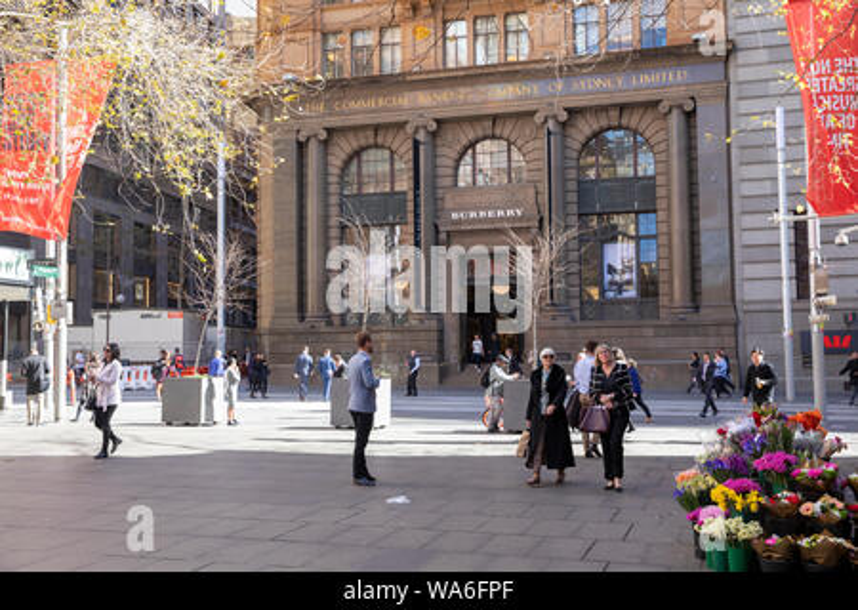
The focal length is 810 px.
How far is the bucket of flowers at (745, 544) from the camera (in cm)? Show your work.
Endpoints: (740, 517), (740, 571)
Actual size ≈ 38.9 cm
Apparent size = 571 − 517 = 54 px
Distance from the camera = focal length × actual size / apparent size = 810 × 38.9 / 54 = 583.5 cm
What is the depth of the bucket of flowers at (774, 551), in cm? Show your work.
Endpoints: (753, 548), (795, 548)
Actual size ≈ 29.1 cm
Apparent size = 795 − 753 = 42 px
Distance from the camera = focal length × actual size / apparent size = 810 × 29.1 / 42 = 561.2 cm
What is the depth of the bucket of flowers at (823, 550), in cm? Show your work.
Endpoints: (799, 554), (857, 549)
Actual size ≈ 39.6 cm
Apparent size = √((857 − 799)² + (554 − 549)²) = 58 px
Distance from the camera = focal length × actual size / apparent size = 810 × 39.6 / 58 = 553.0 cm
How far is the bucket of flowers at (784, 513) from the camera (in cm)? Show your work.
Endpoints: (783, 491), (783, 536)
Actual size ≈ 32.6 cm
Apparent size = 536 − 491 = 45 px
Distance from the camera = focal length × actual size / apparent size = 810 × 32.6 / 45 = 586.8 cm
